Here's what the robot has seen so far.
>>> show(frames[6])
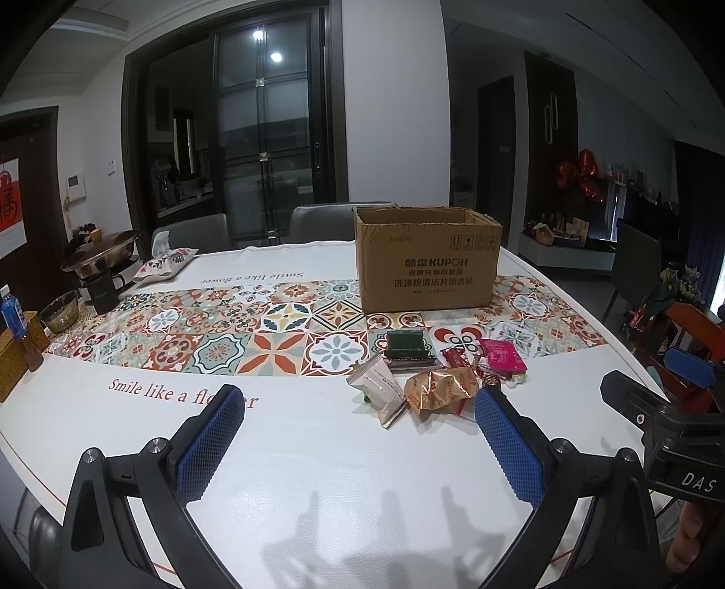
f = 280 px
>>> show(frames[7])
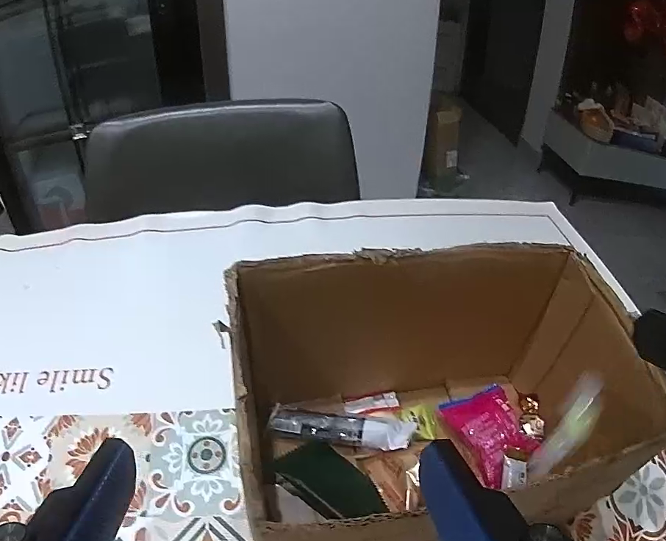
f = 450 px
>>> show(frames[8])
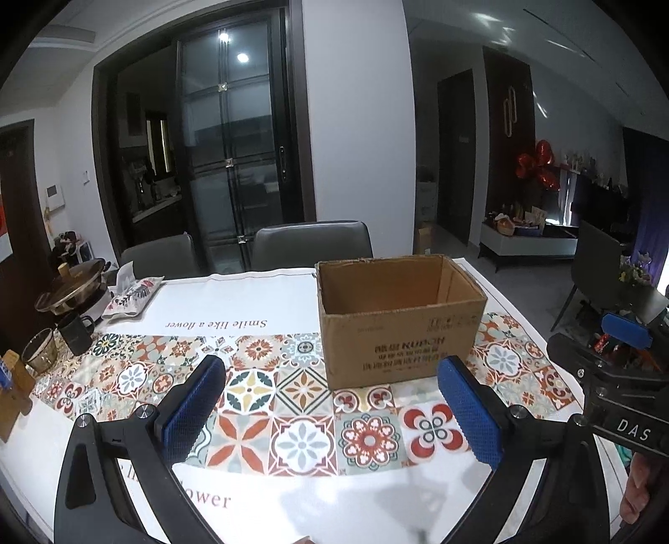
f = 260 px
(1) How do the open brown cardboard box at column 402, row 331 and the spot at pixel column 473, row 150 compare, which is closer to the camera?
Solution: The open brown cardboard box at column 402, row 331.
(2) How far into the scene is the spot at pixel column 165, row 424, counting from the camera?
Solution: 61 millimetres.
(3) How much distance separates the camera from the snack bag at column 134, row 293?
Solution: 580 millimetres.
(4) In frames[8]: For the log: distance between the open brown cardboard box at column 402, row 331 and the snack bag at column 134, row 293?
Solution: 707 millimetres.
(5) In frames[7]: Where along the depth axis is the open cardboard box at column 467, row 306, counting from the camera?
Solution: 300 millimetres.
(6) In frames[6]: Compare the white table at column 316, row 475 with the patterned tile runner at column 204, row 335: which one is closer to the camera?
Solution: The white table.
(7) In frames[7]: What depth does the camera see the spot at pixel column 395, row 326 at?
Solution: 299 millimetres.
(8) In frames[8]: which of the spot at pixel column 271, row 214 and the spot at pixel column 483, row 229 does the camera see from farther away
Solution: The spot at pixel column 483, row 229.
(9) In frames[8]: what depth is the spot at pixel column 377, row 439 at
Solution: 300 millimetres.
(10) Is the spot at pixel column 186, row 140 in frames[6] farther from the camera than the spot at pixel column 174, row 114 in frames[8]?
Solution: Yes.
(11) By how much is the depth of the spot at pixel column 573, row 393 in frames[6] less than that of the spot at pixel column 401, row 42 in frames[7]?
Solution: 910 millimetres.
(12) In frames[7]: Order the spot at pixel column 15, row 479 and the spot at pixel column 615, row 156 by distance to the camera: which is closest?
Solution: The spot at pixel column 15, row 479.
